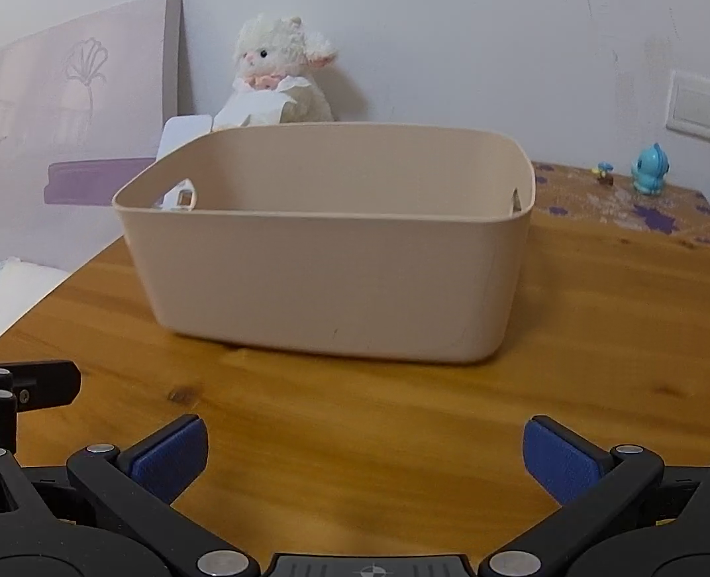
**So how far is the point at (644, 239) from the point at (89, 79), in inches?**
My estimate is 37.6 inches.

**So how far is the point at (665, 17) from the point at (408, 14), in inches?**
My estimate is 15.0 inches.

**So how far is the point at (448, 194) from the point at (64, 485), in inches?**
My estimate is 16.7 inches.

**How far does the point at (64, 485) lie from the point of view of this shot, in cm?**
7.6 centimetres or so.

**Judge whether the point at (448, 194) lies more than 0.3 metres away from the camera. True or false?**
True

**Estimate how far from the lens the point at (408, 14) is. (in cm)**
Depth: 65.0 centimetres.

